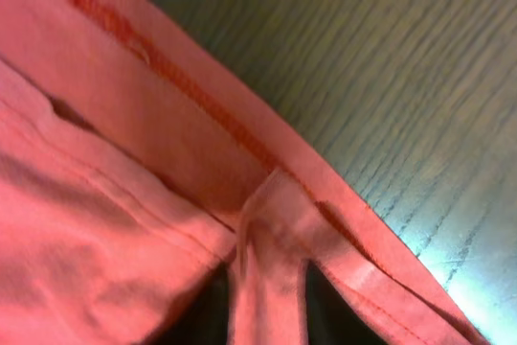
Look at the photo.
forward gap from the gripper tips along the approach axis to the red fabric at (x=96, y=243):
0.031 m
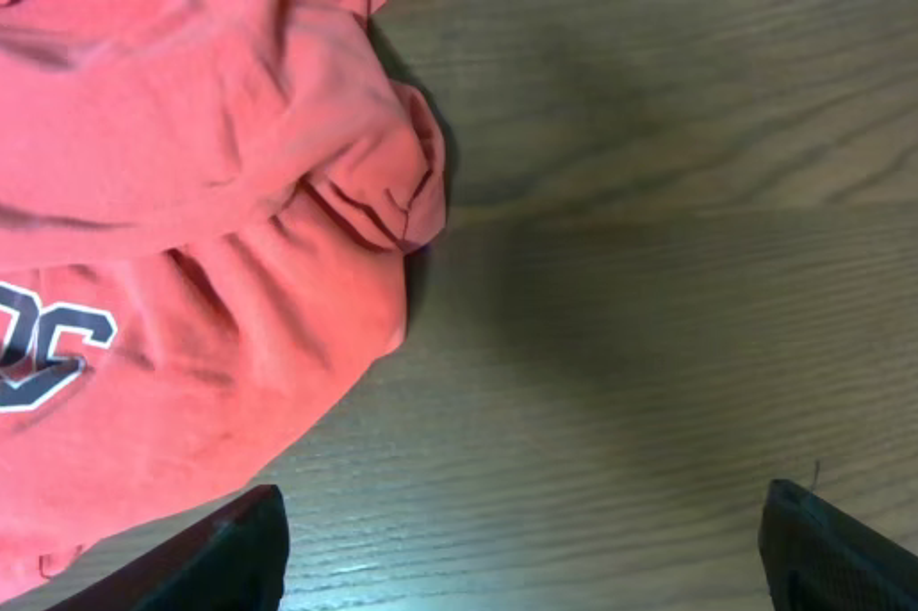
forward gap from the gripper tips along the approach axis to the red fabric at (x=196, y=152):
0.180 m
